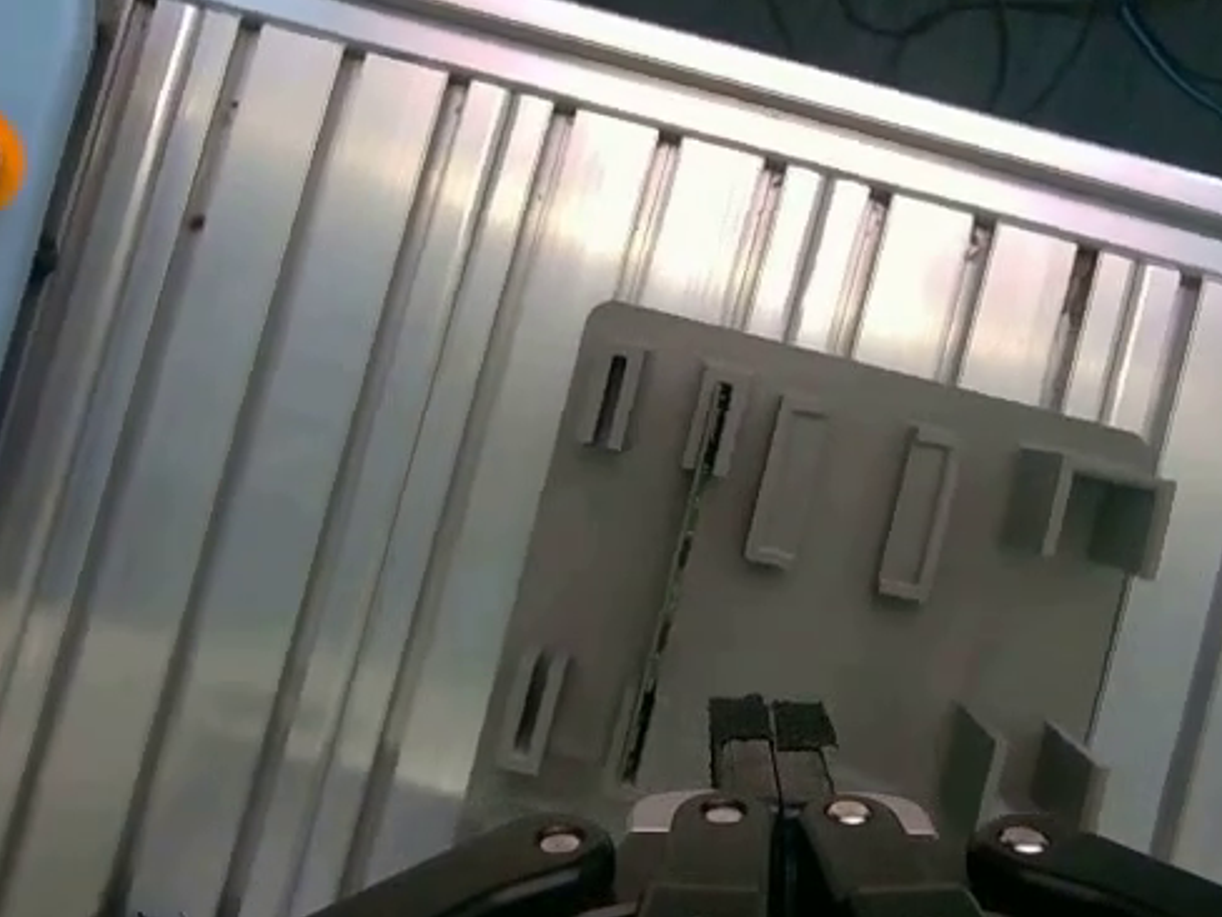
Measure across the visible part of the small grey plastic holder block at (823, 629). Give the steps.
Physical size ≈ 20.8 cm
Endpoints: (527, 560), (1097, 694)
Size in pixels = √((1097 − 527)² + (694 − 560)²) = 586 px
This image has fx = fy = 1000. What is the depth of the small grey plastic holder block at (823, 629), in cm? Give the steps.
Depth = focal length × physical size / size in pixels = 1000 × 20.8 / 586 = 35.5 cm
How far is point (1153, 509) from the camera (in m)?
0.316
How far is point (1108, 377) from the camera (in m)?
0.364
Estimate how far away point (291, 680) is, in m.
0.353
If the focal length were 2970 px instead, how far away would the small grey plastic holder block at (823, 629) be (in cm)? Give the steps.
Depth = focal length × physical size / size in pixels = 2970 × 20.8 / 586 = 105.4 cm
